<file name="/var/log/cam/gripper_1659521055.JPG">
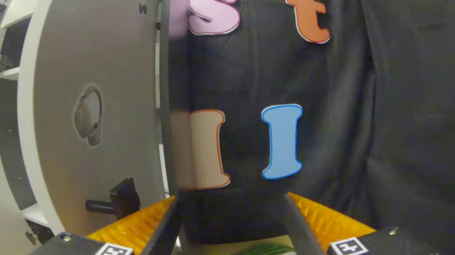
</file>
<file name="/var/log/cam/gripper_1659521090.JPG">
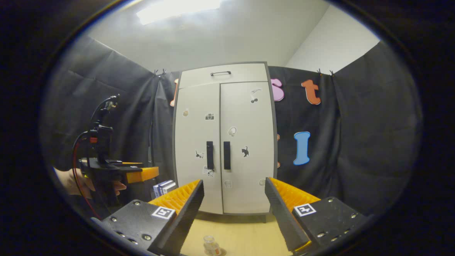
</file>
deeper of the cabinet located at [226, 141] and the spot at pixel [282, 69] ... The spot at pixel [282, 69]
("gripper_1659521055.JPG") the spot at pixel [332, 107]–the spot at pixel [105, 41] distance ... 82.5 centimeters
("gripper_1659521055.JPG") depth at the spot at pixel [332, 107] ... 77.8 centimeters
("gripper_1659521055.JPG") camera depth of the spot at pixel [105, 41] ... 16.0 centimeters
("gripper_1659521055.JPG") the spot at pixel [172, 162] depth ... 34.0 centimeters
